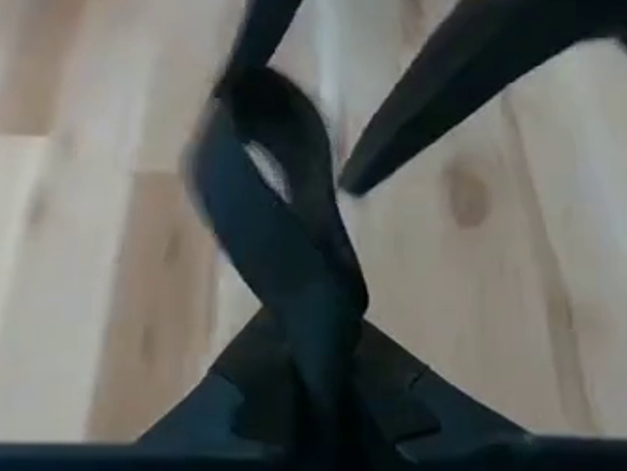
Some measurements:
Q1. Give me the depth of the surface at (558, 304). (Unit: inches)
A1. 10.1 in

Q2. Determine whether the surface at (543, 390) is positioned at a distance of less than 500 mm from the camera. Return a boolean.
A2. True

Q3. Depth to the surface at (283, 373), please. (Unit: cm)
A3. 7.4 cm

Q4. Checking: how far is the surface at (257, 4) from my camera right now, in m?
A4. 0.120 m

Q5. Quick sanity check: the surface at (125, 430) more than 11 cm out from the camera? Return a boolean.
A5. True

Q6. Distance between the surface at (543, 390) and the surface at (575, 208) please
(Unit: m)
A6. 0.087 m

